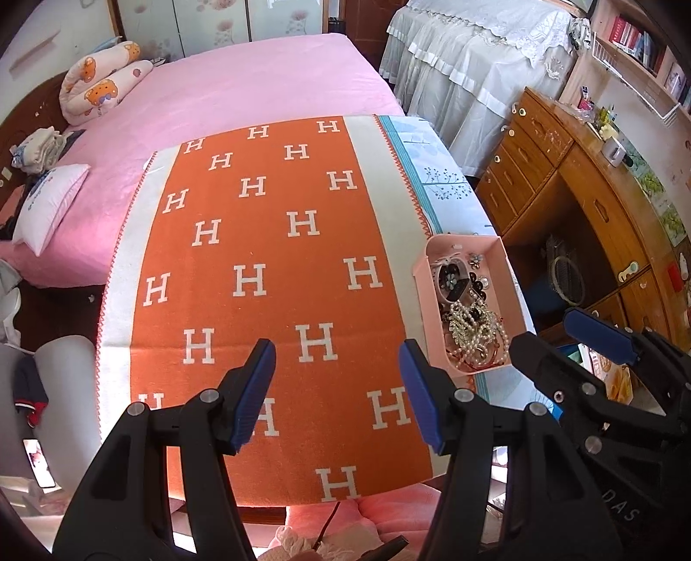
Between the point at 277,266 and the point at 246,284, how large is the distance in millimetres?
49

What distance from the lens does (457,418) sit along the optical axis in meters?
0.073

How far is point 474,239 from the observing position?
0.341m

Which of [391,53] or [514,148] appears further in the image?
[391,53]

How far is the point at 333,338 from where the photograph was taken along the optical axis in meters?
0.314

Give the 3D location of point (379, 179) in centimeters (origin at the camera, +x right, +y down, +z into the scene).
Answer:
(6.0, -17.2, 43.3)

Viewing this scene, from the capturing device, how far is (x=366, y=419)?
10.78 inches

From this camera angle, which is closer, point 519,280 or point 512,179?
point 512,179

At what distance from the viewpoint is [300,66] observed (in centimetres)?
97.6

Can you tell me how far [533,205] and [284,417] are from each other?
1228 mm

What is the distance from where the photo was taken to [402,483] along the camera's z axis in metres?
0.239

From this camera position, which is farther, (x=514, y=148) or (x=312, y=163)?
(x=514, y=148)

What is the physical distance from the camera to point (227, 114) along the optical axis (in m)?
0.748

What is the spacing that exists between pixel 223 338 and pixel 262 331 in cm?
5.1

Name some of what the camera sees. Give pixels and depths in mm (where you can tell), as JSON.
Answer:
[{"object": "pink bed", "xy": [240, 85], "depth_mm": 865}, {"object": "wooden dresser", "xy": [584, 206]}, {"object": "pink tray", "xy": [464, 242], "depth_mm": 346}, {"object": "orange H-patterned blanket", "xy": [266, 242], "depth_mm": 367}]

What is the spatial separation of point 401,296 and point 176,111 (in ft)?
3.792

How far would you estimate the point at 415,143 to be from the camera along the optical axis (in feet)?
1.635

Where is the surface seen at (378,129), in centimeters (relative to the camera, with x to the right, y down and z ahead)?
(7.3, -32.6, 50.7)
